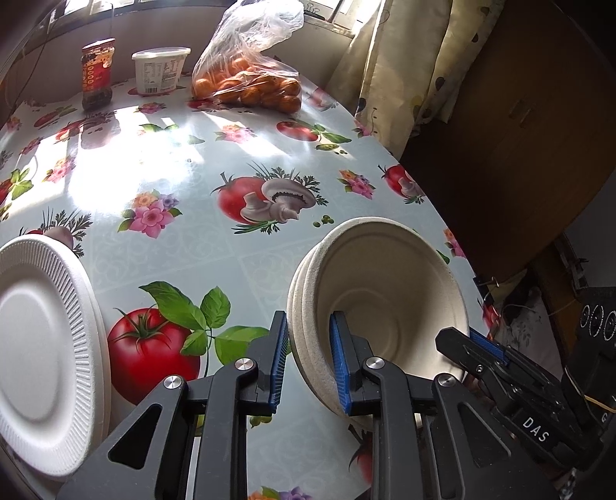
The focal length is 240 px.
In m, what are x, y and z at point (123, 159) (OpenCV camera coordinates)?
(-0.207, -0.111, 0.191)

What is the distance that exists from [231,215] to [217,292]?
0.076 m

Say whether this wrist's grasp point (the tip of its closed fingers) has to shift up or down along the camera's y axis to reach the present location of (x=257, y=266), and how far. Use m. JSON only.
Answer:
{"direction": "up", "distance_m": 0.028}

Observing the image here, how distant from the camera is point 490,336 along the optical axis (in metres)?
0.233

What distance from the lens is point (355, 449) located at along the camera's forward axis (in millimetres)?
123

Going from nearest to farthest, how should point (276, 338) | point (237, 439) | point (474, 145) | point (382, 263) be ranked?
point (237, 439)
point (276, 338)
point (382, 263)
point (474, 145)

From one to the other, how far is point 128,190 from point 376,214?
0.279m

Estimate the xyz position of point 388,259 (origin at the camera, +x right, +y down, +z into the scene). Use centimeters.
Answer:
(5.9, 0.1, 16.3)

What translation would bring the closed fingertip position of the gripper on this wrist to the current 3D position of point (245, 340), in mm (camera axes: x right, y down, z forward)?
(-40, 20, 17)

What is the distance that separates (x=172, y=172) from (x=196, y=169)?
0.026 meters

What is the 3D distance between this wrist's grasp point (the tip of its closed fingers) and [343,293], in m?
0.040

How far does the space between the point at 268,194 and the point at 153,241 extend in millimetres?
121

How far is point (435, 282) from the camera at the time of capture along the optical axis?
15.8cm

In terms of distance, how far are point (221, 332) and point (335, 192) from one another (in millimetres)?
201

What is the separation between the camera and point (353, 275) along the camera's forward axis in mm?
160

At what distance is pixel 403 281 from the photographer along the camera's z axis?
0.551 ft

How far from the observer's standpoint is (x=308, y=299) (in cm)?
10.3

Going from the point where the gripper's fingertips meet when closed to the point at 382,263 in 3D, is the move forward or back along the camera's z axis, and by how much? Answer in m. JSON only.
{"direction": "forward", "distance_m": 0.033}

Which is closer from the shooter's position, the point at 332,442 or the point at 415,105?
the point at 332,442

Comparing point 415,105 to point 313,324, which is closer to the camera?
point 313,324

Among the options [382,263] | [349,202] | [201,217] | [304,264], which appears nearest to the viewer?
[304,264]

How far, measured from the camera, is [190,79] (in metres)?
0.379

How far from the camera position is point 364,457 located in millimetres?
120

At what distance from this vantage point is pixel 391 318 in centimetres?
17.2

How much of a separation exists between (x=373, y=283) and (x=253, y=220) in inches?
4.58

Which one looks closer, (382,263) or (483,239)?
(382,263)

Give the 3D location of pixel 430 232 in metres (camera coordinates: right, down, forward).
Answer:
(0.176, -0.036, 0.302)
